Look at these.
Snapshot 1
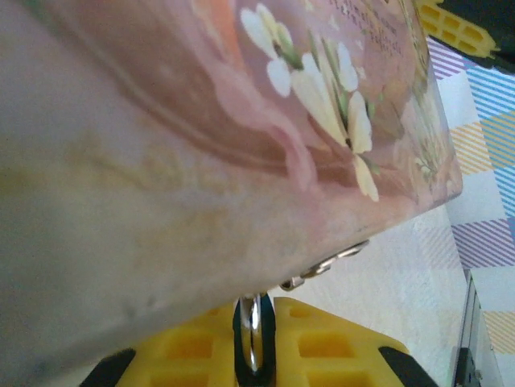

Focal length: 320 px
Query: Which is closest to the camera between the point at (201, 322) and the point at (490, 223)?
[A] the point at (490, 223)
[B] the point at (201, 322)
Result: B
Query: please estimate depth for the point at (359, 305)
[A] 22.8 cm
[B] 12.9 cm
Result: A
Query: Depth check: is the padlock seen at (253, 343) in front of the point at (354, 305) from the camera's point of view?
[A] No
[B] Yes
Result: B
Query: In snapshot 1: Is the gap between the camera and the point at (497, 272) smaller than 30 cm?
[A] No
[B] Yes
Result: A
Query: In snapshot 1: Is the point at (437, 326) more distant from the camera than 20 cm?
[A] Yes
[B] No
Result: A
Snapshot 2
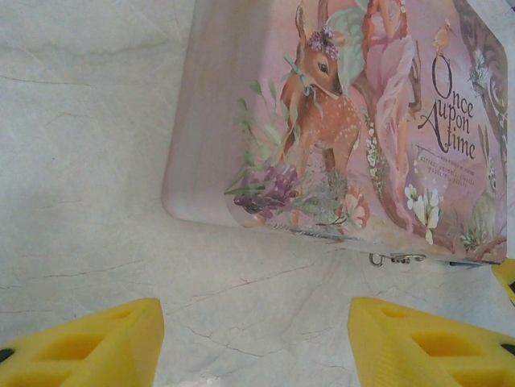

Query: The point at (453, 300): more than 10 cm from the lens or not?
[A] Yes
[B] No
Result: A
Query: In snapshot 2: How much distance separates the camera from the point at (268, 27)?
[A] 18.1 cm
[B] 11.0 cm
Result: B
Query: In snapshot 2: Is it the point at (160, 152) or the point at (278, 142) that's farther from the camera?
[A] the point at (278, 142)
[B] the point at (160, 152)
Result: B
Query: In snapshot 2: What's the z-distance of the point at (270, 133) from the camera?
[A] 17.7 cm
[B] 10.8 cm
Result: B
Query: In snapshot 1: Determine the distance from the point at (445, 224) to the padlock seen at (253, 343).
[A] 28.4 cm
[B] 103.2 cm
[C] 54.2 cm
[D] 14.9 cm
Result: C
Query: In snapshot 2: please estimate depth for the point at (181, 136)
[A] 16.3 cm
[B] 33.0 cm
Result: A
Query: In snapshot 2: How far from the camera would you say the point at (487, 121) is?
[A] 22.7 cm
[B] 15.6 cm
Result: A
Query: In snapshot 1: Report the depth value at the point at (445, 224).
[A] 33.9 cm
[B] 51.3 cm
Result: B
